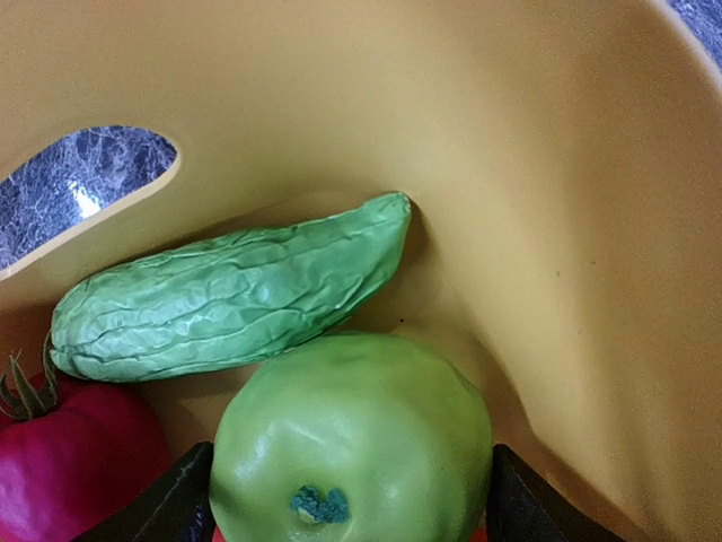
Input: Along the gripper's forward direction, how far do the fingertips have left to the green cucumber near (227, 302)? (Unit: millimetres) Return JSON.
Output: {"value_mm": 21}
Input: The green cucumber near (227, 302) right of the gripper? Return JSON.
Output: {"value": false}
